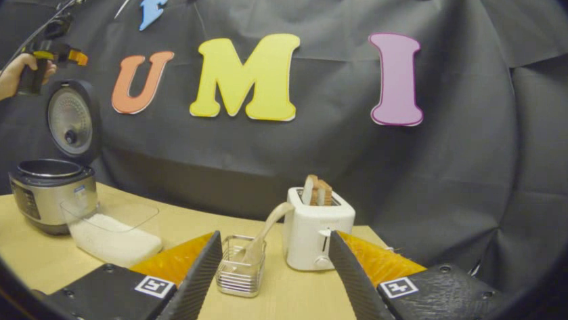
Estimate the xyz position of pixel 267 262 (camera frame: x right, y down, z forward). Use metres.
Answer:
(-0.034, 0.252, 0.439)

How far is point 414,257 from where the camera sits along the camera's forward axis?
1.858ft

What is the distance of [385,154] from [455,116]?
26.2 centimetres

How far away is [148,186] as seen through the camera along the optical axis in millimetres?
709

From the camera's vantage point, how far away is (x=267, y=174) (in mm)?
617

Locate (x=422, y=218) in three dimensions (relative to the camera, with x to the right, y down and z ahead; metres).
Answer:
(0.424, 0.203, 0.561)

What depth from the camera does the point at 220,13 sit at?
639 millimetres

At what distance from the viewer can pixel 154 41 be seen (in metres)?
0.71

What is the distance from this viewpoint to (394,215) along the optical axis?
23.30 inches

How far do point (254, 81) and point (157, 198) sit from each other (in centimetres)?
57.5

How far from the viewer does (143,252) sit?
33.3 centimetres

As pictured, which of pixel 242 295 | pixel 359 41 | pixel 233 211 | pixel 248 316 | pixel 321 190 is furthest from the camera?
pixel 233 211

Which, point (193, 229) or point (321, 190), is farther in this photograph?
point (193, 229)

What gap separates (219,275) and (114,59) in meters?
1.12

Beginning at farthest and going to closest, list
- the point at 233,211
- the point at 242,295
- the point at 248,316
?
the point at 233,211 → the point at 242,295 → the point at 248,316

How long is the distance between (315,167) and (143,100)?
0.68m

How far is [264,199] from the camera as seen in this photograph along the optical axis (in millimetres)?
640

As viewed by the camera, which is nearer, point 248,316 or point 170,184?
point 248,316

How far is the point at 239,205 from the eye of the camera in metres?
0.66

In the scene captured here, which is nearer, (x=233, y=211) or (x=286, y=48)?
(x=286, y=48)

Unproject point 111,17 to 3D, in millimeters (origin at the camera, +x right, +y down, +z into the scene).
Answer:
(-989, -934, 721)

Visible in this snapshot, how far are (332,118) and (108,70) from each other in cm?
102.8

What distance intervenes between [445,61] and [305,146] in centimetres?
52.9
